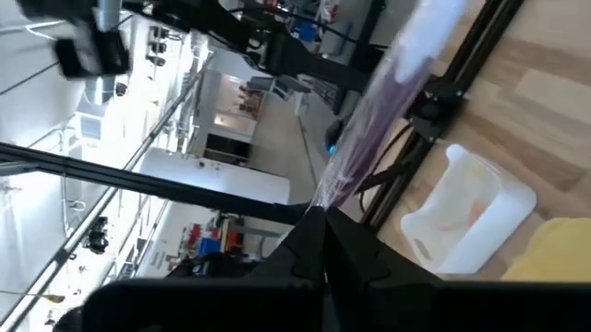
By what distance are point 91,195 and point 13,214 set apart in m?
0.80

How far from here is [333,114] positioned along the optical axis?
1.17m

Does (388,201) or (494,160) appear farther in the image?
(388,201)

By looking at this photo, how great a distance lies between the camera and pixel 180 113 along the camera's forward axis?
476.6cm

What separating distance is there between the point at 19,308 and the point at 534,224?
296.2 cm

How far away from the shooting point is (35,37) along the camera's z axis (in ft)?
8.63

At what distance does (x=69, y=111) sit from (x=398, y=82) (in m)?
4.04

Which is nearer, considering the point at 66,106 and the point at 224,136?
the point at 66,106

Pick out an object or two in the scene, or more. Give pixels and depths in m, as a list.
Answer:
- wrapped toothbrush (383, 110): 0.102 m

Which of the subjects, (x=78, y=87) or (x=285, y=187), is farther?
(x=285, y=187)

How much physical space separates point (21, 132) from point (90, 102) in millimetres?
797

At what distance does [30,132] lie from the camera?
2776mm

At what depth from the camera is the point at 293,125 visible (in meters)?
5.03

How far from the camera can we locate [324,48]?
1.16 m

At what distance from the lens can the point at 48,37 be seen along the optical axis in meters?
2.76

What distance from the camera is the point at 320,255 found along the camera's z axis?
0.227ft

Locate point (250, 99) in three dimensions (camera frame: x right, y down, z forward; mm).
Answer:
(-745, -1121, 4943)

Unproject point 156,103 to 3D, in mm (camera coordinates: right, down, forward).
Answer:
(-2075, -943, 4437)
